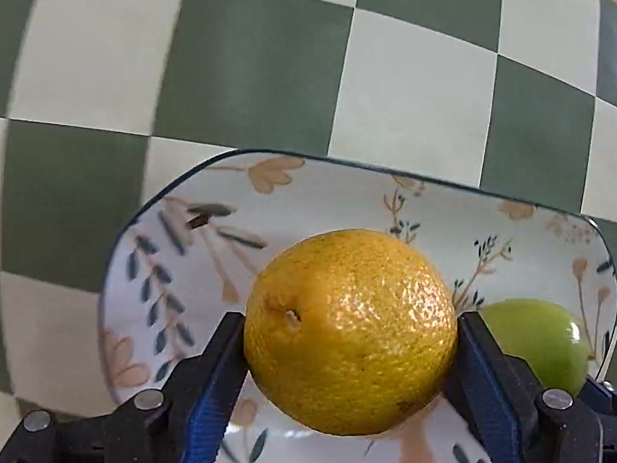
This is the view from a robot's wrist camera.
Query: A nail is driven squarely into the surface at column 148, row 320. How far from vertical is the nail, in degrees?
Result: 34
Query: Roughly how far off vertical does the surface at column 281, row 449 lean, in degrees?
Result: 53
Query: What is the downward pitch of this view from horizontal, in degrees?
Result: 77
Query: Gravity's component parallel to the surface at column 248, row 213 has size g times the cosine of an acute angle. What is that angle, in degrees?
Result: 66
